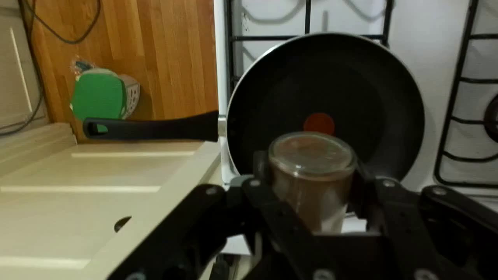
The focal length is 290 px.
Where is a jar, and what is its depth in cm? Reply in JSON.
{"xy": [313, 157], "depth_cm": 14.9}
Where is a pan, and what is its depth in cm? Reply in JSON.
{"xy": [330, 82], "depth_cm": 40.3}
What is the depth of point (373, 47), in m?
0.352
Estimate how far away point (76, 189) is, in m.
1.077
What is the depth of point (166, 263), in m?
0.082
